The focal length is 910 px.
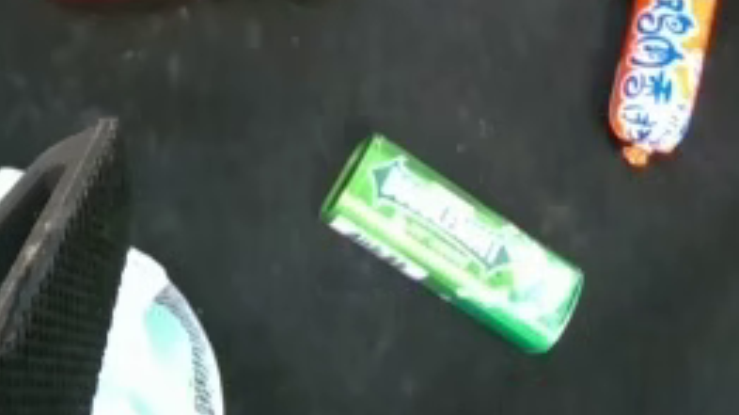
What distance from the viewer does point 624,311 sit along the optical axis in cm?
30.6

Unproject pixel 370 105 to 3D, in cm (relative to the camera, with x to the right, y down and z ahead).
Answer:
(0.1, -3.2, 28.7)

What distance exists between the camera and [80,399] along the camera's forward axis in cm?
9.8

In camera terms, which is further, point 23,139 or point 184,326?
point 23,139

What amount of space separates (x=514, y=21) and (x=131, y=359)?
0.199 meters

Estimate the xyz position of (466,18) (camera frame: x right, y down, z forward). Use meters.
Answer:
(0.033, -0.065, 0.308)

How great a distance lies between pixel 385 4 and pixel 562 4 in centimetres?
7.0

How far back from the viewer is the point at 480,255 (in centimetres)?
27.3

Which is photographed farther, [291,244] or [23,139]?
[291,244]

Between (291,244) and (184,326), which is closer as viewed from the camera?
(184,326)

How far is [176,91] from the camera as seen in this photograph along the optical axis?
0.265 metres

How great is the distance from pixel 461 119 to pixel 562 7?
6.4cm

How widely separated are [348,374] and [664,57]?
6.03 inches

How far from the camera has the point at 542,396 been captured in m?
0.287

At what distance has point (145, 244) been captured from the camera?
0.253 metres

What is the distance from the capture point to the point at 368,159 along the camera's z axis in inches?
10.48

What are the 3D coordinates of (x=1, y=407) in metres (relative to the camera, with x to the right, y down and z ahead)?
(-0.031, 0.017, 0.079)

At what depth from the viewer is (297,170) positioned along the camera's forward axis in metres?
0.274

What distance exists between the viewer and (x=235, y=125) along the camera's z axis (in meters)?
0.270

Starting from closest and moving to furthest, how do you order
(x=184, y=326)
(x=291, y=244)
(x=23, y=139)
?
(x=184, y=326) → (x=23, y=139) → (x=291, y=244)

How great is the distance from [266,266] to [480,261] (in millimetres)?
63

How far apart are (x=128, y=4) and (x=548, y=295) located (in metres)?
0.152

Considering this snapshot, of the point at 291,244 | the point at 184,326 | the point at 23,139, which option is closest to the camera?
the point at 184,326
